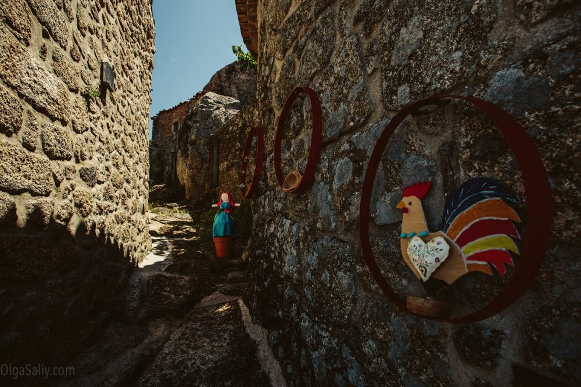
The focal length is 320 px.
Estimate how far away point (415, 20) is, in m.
0.970
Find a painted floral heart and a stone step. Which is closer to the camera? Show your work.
Painted floral heart: pixel (427, 254), depth: about 83.5 cm
Stone step: pixel (216, 349), depth: about 175.6 cm
Compare the depths: 83.5 < 175.6
Closer: painted floral heart
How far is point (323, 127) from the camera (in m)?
1.377
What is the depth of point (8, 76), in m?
1.310
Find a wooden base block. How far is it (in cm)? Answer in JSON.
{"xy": [429, 307], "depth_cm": 79.3}
